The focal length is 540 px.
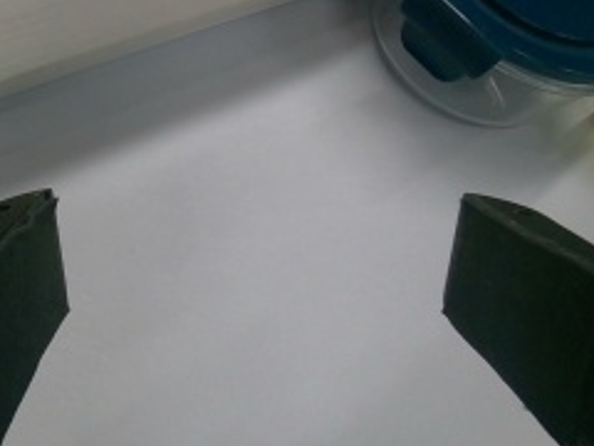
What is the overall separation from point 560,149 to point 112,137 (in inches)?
9.96

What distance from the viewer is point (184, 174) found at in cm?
24.2

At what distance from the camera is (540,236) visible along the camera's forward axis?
91mm

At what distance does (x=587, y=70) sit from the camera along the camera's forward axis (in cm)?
25.7

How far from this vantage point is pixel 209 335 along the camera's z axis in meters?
0.216

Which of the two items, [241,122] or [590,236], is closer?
[241,122]

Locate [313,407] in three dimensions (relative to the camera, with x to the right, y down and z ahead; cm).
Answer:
(0.6, 7.5, 22.0)

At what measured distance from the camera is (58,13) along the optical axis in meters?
0.237

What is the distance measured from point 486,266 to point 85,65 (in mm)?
206

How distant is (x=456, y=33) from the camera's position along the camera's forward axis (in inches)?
9.67

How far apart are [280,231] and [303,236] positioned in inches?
0.43

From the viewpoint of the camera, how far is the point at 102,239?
0.216m

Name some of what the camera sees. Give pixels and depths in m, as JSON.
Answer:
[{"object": "dark blue clip lid", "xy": [538, 16], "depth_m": 0.255}]

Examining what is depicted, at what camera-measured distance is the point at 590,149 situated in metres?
0.342

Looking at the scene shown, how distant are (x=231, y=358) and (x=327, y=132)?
5.01 inches

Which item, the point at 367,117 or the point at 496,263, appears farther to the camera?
the point at 367,117

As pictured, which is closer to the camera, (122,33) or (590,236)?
(122,33)

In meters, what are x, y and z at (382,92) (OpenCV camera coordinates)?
(0.045, -0.071, 0.305)
